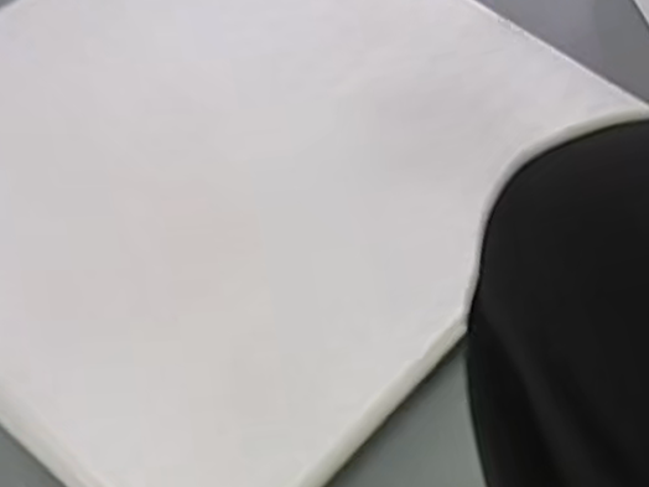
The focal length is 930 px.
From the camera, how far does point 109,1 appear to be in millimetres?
952

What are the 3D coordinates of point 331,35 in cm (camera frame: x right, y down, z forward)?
(0.8, -21.0, 94.0)

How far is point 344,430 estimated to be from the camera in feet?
2.389

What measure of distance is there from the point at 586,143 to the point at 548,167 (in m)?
0.017

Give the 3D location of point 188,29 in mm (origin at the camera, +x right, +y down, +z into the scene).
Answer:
(-137, -217, 951)

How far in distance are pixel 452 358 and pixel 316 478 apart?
0.147 m

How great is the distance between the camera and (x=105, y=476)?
2.272 feet

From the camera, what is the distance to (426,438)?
0.747 metres

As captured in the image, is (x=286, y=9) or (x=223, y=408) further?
(x=286, y=9)

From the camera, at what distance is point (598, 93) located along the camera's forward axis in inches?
32.84

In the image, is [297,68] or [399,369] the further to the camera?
[297,68]

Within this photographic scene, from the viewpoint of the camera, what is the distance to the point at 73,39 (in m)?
0.937

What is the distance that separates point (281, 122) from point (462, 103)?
0.177 metres

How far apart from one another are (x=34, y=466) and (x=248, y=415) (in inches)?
7.52

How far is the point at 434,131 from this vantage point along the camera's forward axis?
87.7 cm

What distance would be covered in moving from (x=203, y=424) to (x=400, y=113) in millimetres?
352

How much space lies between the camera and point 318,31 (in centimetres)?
94.4

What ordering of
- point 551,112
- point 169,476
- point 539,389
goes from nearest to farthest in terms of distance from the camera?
1. point 539,389
2. point 169,476
3. point 551,112

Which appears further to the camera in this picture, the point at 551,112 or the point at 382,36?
the point at 382,36

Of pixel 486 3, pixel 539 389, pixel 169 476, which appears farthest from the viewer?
pixel 486 3

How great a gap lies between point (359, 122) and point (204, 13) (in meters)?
0.211

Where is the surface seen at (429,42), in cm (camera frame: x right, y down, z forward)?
(10.5, -20.1, 92.8)

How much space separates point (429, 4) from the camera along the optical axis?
94.7 centimetres
